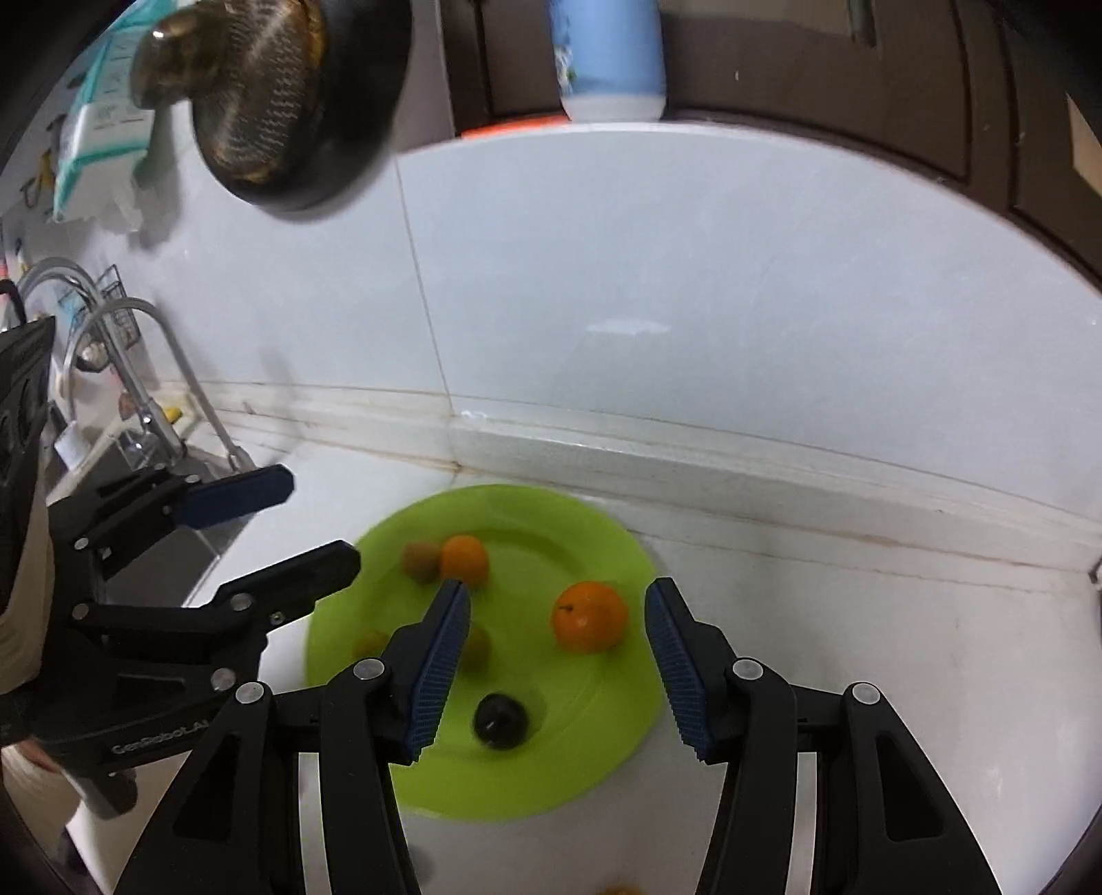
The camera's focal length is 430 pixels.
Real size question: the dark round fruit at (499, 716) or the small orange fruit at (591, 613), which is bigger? The small orange fruit
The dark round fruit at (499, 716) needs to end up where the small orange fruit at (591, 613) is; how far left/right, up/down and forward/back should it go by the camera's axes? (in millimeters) 44 mm to the right, 44 mm up and 28 mm forward
